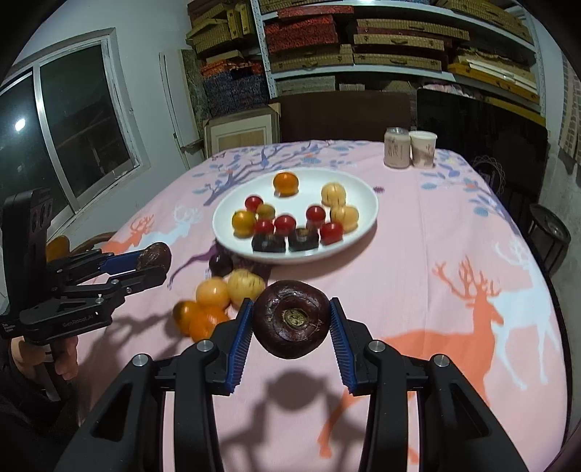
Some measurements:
The distance between the lens and the spot at (105, 204) is 986 mm.
Relative to the camera, the spot at (180, 246) sits at a depth of 359 mm.
The straight-line distance between the spot at (304, 351) and the spot at (315, 336) is 9 mm.
In this photo, of the spot at (174, 82) and the spot at (315, 336), the one closer to the camera is the spot at (315, 336).
The spot at (304, 351) lies at roughly 103 mm from the camera.
